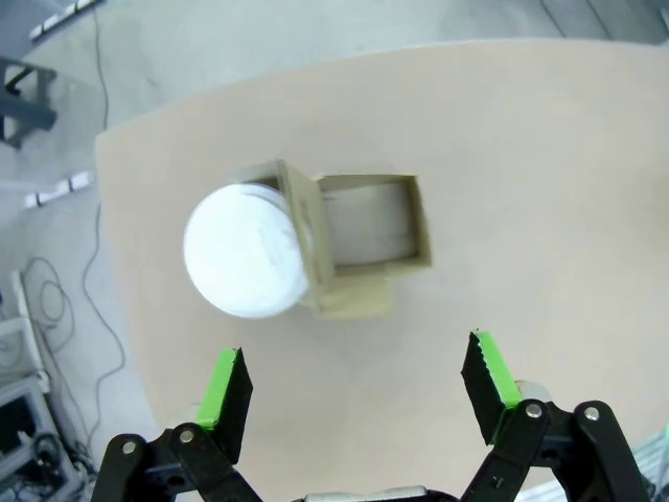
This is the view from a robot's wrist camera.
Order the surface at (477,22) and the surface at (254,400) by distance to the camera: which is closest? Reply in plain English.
Of the surface at (477,22) and the surface at (254,400), nearest the camera position is the surface at (254,400).

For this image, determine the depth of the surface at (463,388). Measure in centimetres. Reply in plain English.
The camera sees the surface at (463,388) at a depth of 41.7 centimetres.

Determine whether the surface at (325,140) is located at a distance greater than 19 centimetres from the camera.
yes

